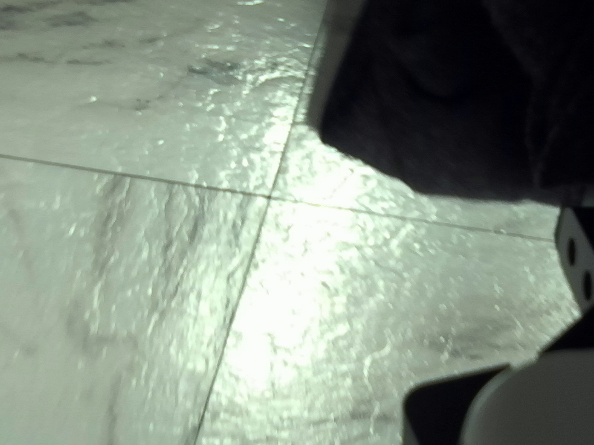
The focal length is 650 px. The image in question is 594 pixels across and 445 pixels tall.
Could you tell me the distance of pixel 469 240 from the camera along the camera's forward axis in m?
0.249

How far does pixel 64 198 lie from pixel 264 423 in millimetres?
117

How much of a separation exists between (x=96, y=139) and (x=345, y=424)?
0.507 ft

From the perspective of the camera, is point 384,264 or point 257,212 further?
point 384,264

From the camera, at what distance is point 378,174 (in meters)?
0.222

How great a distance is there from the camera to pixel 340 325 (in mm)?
246

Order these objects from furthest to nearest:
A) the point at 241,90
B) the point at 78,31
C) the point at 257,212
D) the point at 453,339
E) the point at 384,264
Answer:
the point at 453,339 > the point at 384,264 > the point at 257,212 > the point at 241,90 > the point at 78,31

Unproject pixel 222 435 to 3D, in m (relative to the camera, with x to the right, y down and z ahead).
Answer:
(-0.027, 0.080, 0.251)

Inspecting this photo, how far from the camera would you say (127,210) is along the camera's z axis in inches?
7.88

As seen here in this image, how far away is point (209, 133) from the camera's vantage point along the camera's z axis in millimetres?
197

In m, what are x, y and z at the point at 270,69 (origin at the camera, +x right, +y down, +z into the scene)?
(-0.007, -0.045, 0.194)

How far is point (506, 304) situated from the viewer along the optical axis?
271 mm

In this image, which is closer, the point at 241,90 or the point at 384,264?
the point at 241,90

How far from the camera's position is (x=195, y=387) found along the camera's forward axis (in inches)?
9.35

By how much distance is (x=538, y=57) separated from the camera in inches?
5.10

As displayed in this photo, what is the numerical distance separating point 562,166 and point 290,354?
0.146m

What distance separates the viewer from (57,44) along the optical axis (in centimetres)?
17.4

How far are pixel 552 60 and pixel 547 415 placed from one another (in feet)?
0.274

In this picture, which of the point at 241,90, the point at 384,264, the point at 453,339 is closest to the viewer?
the point at 241,90

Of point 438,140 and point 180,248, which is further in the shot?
point 180,248

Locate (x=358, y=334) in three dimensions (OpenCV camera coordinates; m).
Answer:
(0.024, 0.043, 0.251)

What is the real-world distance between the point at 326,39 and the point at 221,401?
0.135 metres

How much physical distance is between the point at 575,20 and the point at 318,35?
87mm
